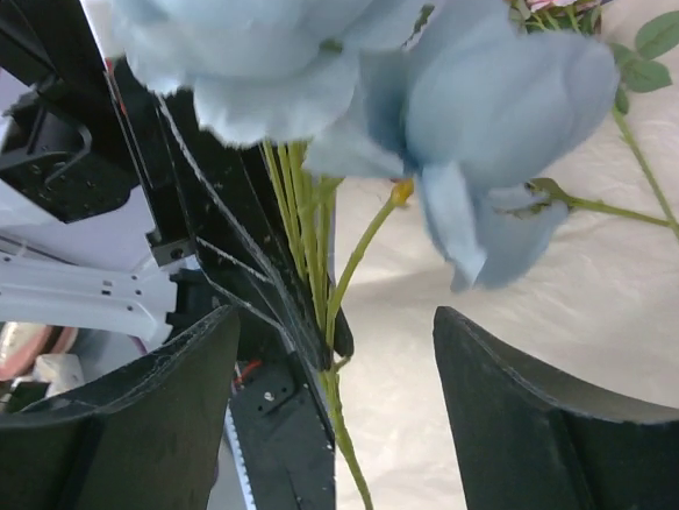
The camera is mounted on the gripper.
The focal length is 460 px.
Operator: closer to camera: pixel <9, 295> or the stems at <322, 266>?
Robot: the stems at <322, 266>
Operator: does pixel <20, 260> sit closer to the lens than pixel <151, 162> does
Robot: no
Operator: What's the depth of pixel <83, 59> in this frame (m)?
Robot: roughly 0.216 m
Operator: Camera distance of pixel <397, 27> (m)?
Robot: roughly 0.087 m
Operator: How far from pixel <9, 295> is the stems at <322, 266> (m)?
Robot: roughly 0.362 m
